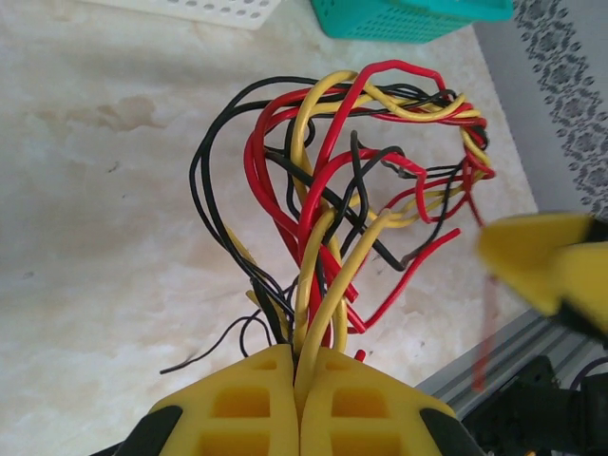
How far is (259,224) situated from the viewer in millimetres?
303

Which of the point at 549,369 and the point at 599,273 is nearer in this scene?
the point at 599,273

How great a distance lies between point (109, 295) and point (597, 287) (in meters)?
0.244

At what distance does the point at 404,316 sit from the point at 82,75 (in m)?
0.338

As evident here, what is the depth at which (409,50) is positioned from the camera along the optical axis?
497 millimetres

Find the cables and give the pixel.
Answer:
[318,266]

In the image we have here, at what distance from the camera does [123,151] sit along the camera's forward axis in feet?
0.843

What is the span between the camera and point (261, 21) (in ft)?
1.102

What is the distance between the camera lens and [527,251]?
16.8cm

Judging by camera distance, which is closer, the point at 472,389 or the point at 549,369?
the point at 472,389

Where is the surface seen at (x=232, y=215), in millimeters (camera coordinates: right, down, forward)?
(-51, -12, 291)

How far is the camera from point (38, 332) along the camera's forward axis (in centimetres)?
20.7

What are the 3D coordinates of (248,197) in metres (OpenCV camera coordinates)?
(-0.040, -0.028, 0.304)

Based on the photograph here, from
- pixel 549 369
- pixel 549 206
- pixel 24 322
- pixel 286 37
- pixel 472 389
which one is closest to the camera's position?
pixel 24 322

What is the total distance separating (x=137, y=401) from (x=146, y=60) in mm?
242

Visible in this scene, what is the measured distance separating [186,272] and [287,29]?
0.877ft

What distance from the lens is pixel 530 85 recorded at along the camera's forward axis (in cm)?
64.2

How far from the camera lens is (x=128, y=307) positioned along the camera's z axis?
0.235 meters
